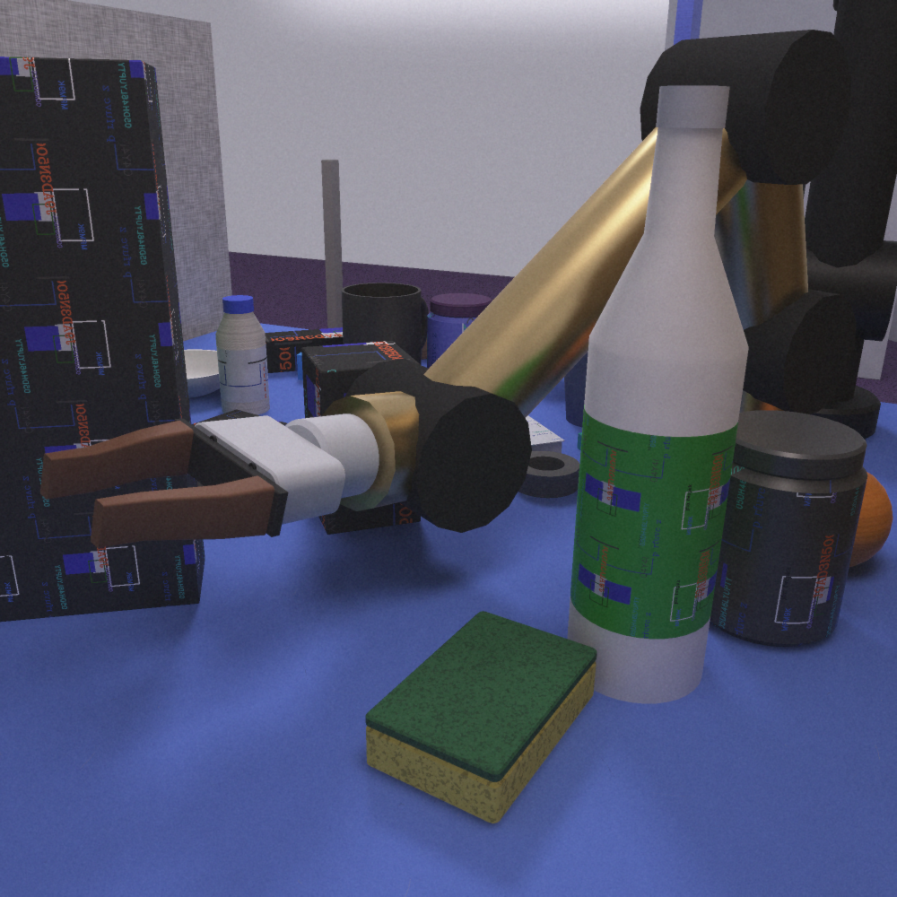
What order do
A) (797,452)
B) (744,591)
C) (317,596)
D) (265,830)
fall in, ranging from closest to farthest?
(265,830) < (797,452) < (744,591) < (317,596)

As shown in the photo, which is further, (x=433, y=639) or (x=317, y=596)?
(x=317, y=596)

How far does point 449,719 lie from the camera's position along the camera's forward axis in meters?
0.391

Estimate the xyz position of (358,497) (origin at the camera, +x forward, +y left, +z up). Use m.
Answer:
(0.506, 0.053, -0.029)

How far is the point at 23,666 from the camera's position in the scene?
0.474 metres

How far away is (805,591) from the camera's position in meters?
0.480

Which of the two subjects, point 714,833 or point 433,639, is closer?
point 714,833

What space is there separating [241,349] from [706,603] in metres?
0.561

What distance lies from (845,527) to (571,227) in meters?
0.241

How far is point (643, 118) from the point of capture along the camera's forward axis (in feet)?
1.873

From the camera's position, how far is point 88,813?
1.228 ft

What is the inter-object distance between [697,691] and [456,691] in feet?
0.461

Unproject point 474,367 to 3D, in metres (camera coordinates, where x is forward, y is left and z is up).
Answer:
(0.525, -0.016, 0.050)

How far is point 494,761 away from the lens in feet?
1.200

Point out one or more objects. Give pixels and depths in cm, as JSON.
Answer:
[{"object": "jar", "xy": [788, 527], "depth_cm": 46.7}]

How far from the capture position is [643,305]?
1.280 feet

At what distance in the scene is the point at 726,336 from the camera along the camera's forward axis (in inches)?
15.31

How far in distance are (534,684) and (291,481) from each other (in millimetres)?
155
